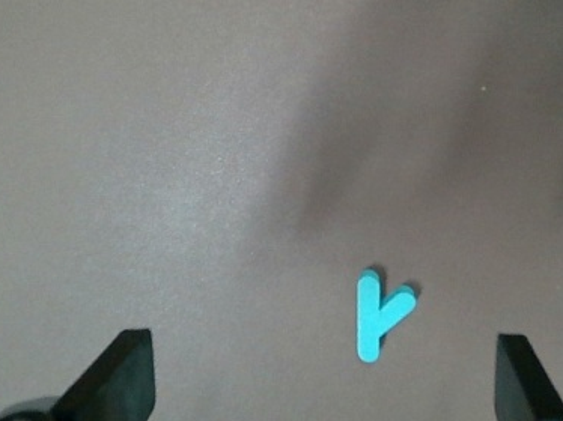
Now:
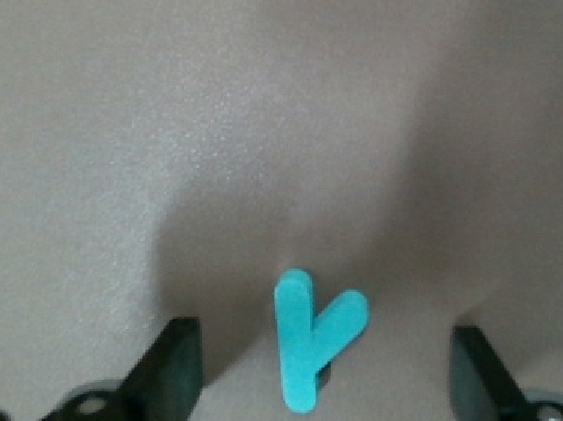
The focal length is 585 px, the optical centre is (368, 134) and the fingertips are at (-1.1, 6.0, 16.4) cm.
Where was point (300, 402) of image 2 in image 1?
[368, 355]
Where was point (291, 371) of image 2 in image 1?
[365, 335]
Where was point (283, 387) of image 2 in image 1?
[359, 345]
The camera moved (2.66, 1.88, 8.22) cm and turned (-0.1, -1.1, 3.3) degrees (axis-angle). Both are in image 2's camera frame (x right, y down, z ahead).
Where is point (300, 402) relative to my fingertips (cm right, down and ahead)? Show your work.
In image 1: (368, 355)
Lens distortion: small
Corrected for the turn = (368, 355) rotated by (0.1, 1.1, -3.3) degrees = (392, 353)
Shift in x = 392 - 300 = 92 px
Pixels from centre = 392 - 368 = 24 px
Depth = (focal length * move right - pixels from centre * move ahead) / shift = (585 * 2.66 - 24 * 8.22) / 92 = (1556.1 - 197.28) / 92 = 1358.82 / 92 = 14.8 cm
Right of the camera = (x - centre x) * depth / focal length = (300 - 368) * 14.8 / 585 = -1.7 cm
Down from the camera = (y - centre y) * depth / focal length = (402 - 134) * 14.8 / 585 = 6.8 cm
Offset = (right, down, depth) - fingertips = (-1.7, 6.8, 14.8) - (-1.1, 6.0, 16.4) = (-0.6, 0.8, -1.6) cm
Is that point where the fingertips would close? yes
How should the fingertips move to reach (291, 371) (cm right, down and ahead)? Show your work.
In image 1: (365, 335)
Lens distortion: small
Corrected for the turn = (365, 335) rotated by (0.1, 1.1, -3.3) degrees = (388, 333)
Shift in x = 388 - 291 = 97 px
Pixels from centre = 388 - 368 = 20 px
Depth = (focal length * move right - pixels from centre * move ahead) / shift = (585 * 2.66 - 20 * 8.22) / 97 = (1556.1 - 164.4) / 97 = 1391.7 / 97 = 14.3 cm
Right of the camera = (x - centre x) * depth / focal length = (291 - 368) * 14.3 / 585 = -1.9 cm
Down from the camera = (y - centre y) * depth / focal length = (371 - 134) * 14.3 / 585 = 5.8 cm
Offset = (right, down, depth) - fingertips = (-1.9, 5.8, 14.3) - (-1.1, 6.0, 16.4) = (-0.8, -0.2, -2.1) cm
Is that point where the fingertips would close? yes
